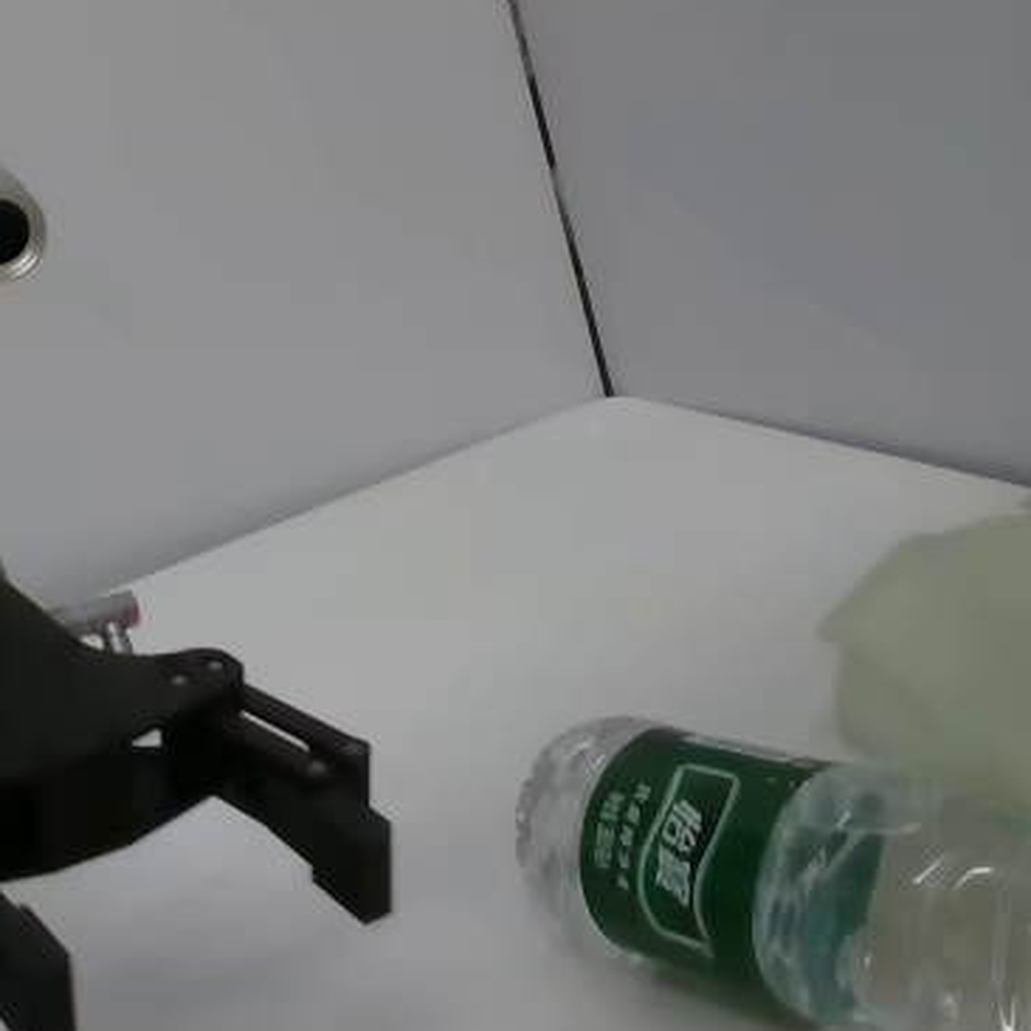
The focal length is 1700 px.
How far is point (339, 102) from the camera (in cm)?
90.3
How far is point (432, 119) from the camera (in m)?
0.918
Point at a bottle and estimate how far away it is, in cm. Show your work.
Position in the image: (908, 914)
Endpoints: (814, 1023), (893, 773)
Apparent size = √((893 - 814)² + (1023 - 773)²) = 262 px
Physical size ≈ 6.0 cm
Distance from the camera = focal length · physical size / apparent size = 1700 · 6.0 / 262 = 38.9 cm
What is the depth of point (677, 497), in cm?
79.3
